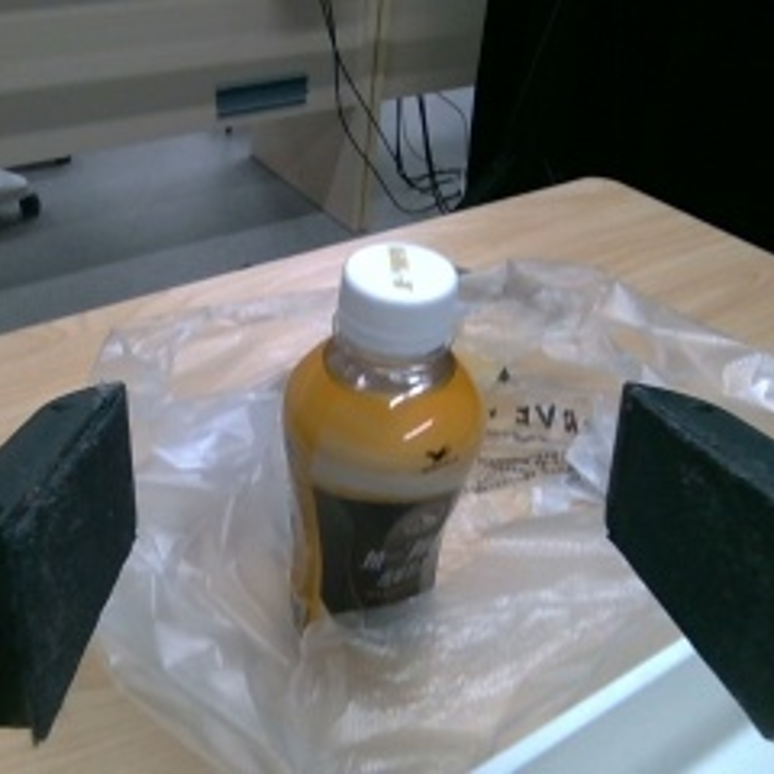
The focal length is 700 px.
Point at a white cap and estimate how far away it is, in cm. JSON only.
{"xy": [398, 288], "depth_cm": 17.0}
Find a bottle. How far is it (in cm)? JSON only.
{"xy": [385, 420], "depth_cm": 18.2}
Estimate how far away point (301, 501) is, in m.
0.212
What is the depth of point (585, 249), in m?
0.533
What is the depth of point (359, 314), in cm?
17.3
